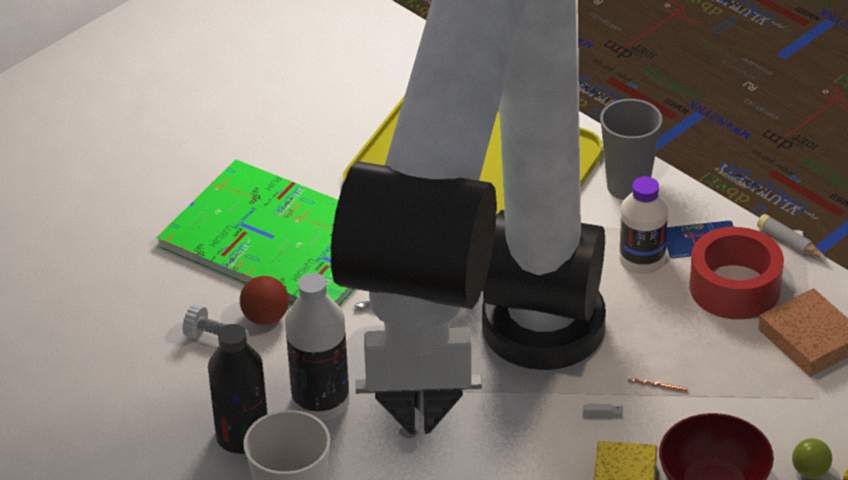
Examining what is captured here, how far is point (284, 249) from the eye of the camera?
2.863 meters

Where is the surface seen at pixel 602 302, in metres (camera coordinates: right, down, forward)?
(0.202, 0.071, 2.756)

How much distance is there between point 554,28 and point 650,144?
1.736ft

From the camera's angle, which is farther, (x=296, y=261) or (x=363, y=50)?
(x=363, y=50)

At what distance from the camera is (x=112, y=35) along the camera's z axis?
319.9cm

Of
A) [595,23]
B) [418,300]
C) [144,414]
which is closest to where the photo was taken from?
[418,300]

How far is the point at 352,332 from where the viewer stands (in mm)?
2779

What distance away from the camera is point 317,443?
255.3 cm

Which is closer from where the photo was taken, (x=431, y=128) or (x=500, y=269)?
(x=431, y=128)

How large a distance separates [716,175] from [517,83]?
1889 mm

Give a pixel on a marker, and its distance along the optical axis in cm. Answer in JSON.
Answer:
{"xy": [788, 236], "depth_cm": 285.8}

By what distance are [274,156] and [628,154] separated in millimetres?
446

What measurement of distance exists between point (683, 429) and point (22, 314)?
0.777 m

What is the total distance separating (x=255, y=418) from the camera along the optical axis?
2616mm

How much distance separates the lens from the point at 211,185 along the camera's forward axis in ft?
9.680

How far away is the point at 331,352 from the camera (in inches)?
102.89

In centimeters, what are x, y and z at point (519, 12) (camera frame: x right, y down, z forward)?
(8.3, -19.7, 211.7)

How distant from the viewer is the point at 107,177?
298.8cm
